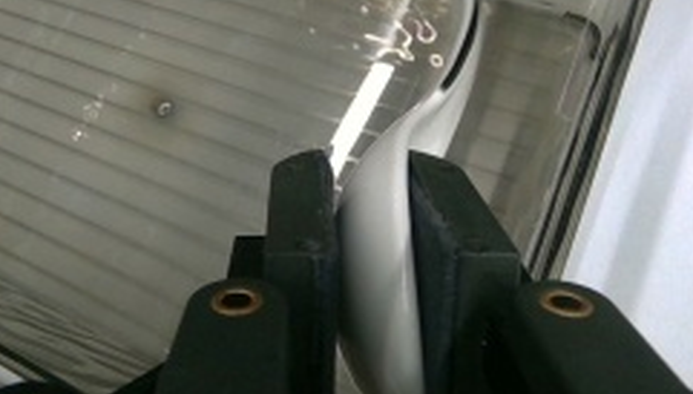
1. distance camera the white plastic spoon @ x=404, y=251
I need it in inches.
3.6 inches
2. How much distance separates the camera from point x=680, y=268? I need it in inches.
6.8 inches
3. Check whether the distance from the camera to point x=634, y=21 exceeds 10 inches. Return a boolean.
False
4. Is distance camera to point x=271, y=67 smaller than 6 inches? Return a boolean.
False
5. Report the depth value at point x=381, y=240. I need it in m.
0.093 meters
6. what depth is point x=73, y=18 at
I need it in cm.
23.3 centimeters
